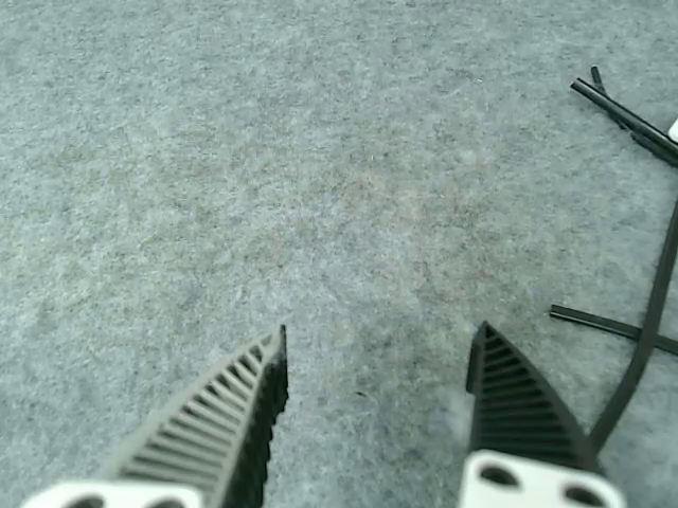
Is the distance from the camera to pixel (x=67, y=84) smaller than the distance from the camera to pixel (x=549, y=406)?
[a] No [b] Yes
[a]
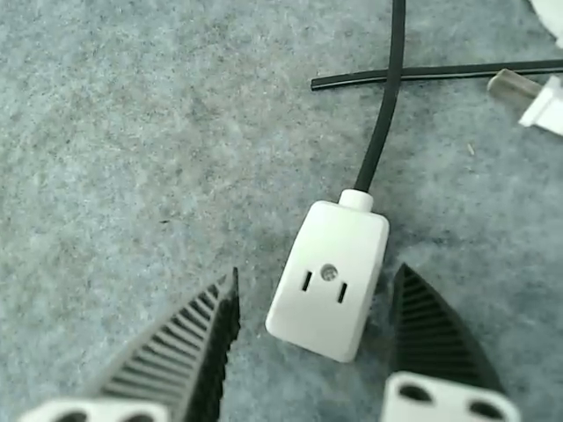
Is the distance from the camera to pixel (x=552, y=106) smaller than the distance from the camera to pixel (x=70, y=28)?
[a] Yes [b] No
[a]
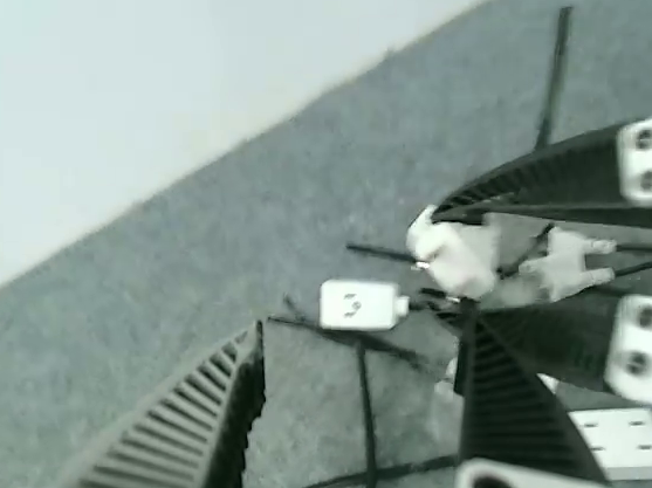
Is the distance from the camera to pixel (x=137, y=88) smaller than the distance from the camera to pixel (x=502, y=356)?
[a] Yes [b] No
[b]
